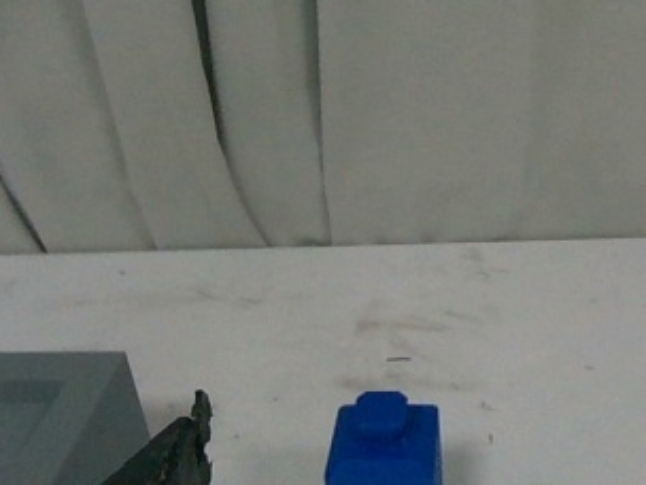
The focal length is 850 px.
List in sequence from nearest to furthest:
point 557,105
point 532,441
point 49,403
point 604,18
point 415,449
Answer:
point 415,449 < point 49,403 < point 532,441 < point 604,18 < point 557,105

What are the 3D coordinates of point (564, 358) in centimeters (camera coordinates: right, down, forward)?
(14.5, 7.0, 49.7)

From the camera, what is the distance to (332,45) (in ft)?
1.711

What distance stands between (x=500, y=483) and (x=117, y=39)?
33.9cm

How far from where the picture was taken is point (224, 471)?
0.453m

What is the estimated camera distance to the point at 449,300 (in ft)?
1.828

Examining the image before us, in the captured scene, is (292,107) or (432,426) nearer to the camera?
(432,426)

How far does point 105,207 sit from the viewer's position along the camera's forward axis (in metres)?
0.623

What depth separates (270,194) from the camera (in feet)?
1.984

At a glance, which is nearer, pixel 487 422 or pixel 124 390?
pixel 124 390

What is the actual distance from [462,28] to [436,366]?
204 millimetres

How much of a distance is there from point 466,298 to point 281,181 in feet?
0.497

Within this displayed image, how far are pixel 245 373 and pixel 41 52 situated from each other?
0.763 ft

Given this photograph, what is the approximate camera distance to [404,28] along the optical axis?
50.9 centimetres

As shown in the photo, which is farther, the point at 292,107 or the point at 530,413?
the point at 292,107

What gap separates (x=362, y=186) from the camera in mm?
590

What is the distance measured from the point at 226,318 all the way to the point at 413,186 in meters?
0.153

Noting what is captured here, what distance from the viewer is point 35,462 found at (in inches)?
14.21

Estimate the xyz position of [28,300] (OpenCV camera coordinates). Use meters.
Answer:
(-0.196, 0.039, 0.607)

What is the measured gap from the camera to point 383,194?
1.949 ft

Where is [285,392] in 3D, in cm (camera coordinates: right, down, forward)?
(-2.0, 8.7, 50.0)

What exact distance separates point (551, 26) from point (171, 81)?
237 millimetres

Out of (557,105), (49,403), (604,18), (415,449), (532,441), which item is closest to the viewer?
(415,449)
